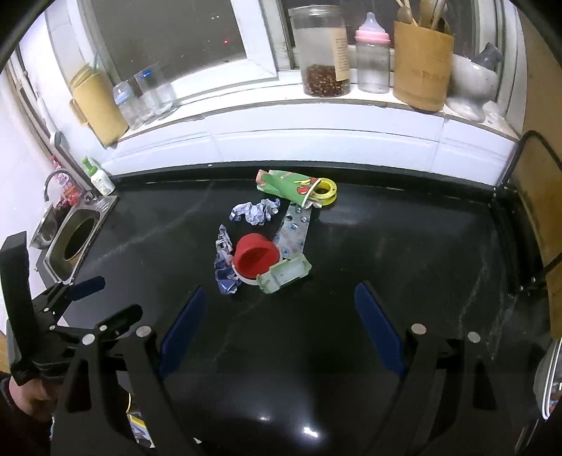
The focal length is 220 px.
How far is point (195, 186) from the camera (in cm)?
50.4
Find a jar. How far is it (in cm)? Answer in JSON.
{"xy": [323, 53], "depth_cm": 24.1}
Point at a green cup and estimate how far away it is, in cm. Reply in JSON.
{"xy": [288, 184], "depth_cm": 35.3}
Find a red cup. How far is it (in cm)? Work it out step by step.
Pixel: (255, 258)
Edges: (236, 273), (269, 240)
Apparent size = √((269 − 236)² + (273 − 240)²) = 47 px
Actual size ≈ 6.9 cm
Distance = focal length × actual size ÷ apparent size = 220 × 6.9 ÷ 47 = 32.3 cm
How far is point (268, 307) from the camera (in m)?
0.303
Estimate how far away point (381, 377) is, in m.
0.213
